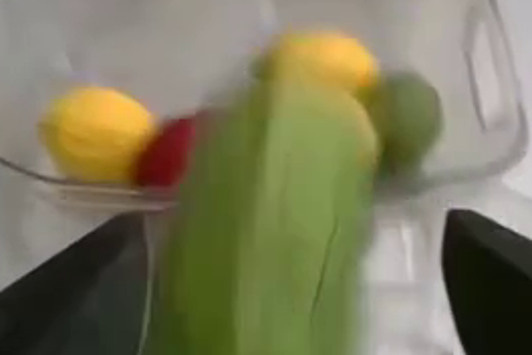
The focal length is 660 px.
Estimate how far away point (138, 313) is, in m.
0.10
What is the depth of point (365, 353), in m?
0.31
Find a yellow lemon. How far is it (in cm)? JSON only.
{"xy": [95, 126], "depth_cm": 33.4}
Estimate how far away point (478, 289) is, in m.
0.09
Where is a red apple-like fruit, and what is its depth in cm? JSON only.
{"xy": [162, 160], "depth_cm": 32.4}
